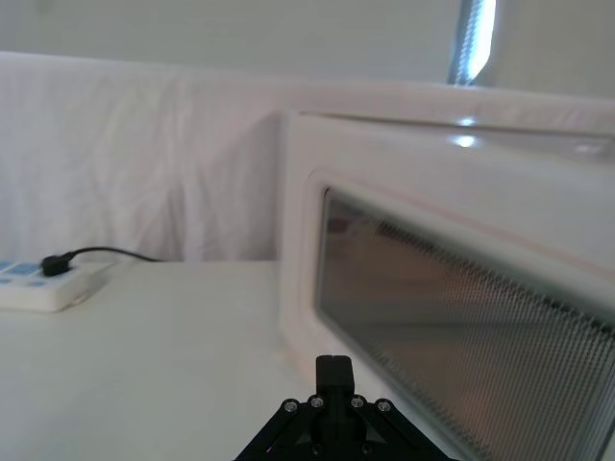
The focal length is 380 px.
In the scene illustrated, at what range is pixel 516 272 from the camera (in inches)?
7.30

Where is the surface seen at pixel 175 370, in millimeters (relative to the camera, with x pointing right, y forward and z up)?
(-135, 377, -139)

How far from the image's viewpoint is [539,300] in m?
0.18

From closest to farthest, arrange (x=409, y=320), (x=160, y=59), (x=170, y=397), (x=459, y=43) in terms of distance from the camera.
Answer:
(x=409, y=320) → (x=170, y=397) → (x=160, y=59) → (x=459, y=43)

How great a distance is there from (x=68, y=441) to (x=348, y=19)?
85.6cm

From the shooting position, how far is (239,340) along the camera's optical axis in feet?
1.41

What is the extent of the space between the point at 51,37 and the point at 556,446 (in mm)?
911

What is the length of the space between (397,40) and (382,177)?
725 millimetres

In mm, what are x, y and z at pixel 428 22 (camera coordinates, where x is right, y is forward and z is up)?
(261, 846, 466)

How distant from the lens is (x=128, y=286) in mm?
528

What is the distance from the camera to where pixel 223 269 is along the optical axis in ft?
1.97

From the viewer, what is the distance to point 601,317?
156 mm

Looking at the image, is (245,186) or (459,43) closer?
(245,186)

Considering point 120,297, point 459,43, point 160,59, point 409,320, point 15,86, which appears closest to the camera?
point 409,320

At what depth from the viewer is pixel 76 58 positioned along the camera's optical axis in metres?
0.56

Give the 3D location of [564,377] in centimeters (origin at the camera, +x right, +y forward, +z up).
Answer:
(11.7, 17.5, -6.9)

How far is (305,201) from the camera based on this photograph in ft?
1.15

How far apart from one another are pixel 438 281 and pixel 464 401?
72mm

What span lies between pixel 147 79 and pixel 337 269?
458 mm

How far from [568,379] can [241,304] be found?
39.1cm

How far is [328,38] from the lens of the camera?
82.3 cm

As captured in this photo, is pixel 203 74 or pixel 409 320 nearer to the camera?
pixel 409 320
